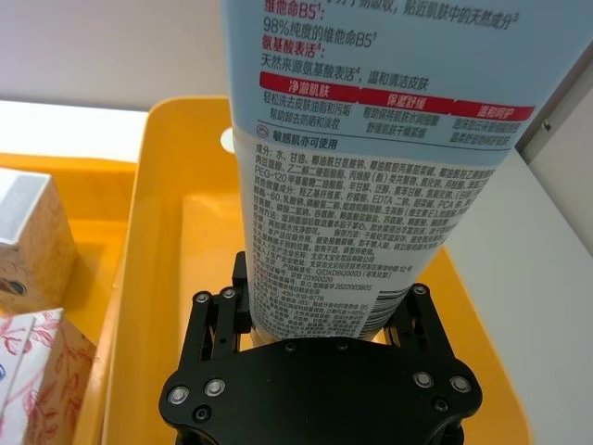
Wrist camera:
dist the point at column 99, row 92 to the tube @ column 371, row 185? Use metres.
roughly 0.433 metres
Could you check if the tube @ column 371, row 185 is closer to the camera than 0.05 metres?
no
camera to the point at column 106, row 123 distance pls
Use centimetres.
roughly 41.5 centimetres
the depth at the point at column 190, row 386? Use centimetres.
roughly 10.8 centimetres
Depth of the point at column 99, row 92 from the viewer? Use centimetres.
roughly 41.2 centimetres
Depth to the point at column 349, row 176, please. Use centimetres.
roughly 8.0 centimetres
